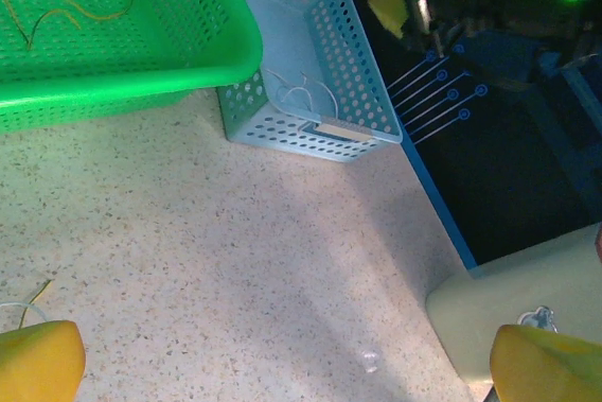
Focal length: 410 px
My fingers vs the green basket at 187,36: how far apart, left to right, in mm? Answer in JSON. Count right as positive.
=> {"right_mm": -98}
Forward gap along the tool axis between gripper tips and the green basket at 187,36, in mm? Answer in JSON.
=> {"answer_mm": 357}
